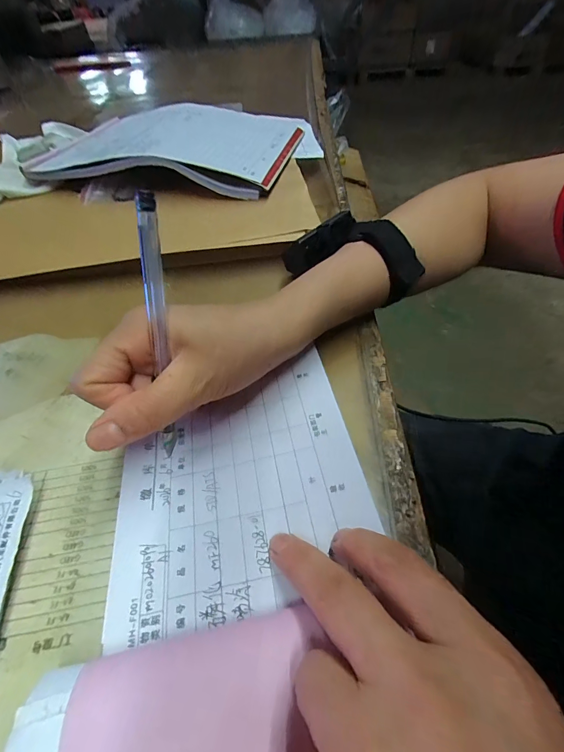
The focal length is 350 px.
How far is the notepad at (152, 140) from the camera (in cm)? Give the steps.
Endpoints: (22, 170), (317, 144)
Actual span ~ 36.7 cm
Span in pixels = sqrt((317 - 22)**2 + (170 - 144)**2) = 296 px
Depth = focal length * actual span / span in pixels = 350 * 36.7 / 296 = 43.4 cm
